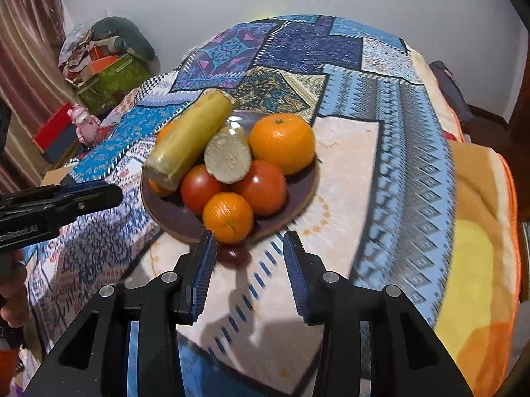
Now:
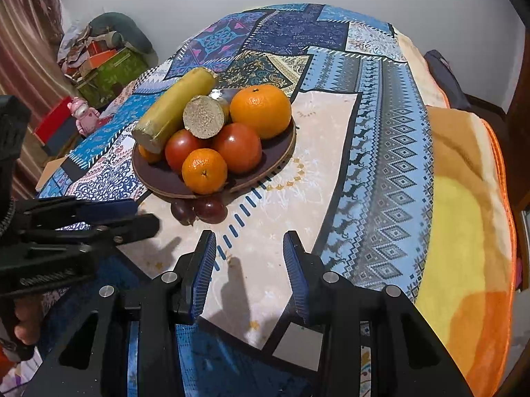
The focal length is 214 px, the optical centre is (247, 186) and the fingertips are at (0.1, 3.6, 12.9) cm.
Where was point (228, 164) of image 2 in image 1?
[253, 209]
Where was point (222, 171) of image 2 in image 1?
[248, 220]
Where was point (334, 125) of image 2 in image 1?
[359, 160]
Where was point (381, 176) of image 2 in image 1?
[408, 222]
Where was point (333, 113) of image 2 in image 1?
[356, 146]
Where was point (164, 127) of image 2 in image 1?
[181, 164]
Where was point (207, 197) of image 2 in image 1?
[231, 246]
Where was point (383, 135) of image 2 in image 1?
[409, 176]
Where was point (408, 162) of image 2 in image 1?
[433, 206]
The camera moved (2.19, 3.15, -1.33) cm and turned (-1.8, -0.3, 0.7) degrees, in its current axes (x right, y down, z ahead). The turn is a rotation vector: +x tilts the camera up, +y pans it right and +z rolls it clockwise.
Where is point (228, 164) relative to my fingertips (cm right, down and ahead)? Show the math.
Match in image 1: (253, 209)
Lens distortion: small
With the camera's turn undone = (253, 209) rotated by (1.8, 0.3, -0.7) degrees = (254, 202)
Parallax in y = 202 - 164 = 38 px
Pixels from centre = 202 - 186 = 16 px
Depth = (focal length * move down - pixels from centre * move ahead) / parallax = (214 * 3.15 - 16 * (-1.33)) / 38 = (674.1 - (-21.28)) / 38 = 695.38 / 38 = 18.3 cm
Right of the camera = (x - centre x) * depth / focal length = (228 - 247) * 18.3 / 214 = -1.6 cm
Down from the camera = (y - centre y) * depth / focal length = (164 - 186) * 18.3 / 214 = -1.9 cm
From the fingertips = (right, down, depth) - fingertips = (-1.6, -1.9, 18.3) - (0.1, 3.6, 12.9) = (-1.7, -5.5, 5.4) cm
Between the fingers? no
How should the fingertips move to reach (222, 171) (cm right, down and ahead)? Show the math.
Match in image 1: (248, 220)
Lens distortion: small
With the camera's turn undone = (248, 220) rotated by (1.8, 0.3, -0.7) degrees = (249, 213)
Parallax in y = 213 - 171 = 42 px
Pixels from centre = 213 - 186 = 27 px
Depth = (focal length * move down - pixels from centre * move ahead) / parallax = (214 * 3.15 - 27 * (-1.33)) / 42 = (674.1 - (-35.91)) / 42 = 710.01 / 42 = 16.9 cm
Right of the camera = (x - centre x) * depth / focal length = (222 - 247) * 16.9 / 214 = -2.0 cm
Down from the camera = (y - centre y) * depth / focal length = (171 - 186) * 16.9 / 214 = -1.2 cm
From the fingertips = (right, down, depth) - fingertips = (-2.0, -1.2, 16.9) - (0.1, 3.6, 12.9) = (-2.1, -4.8, 4.0) cm
Between the fingers? no
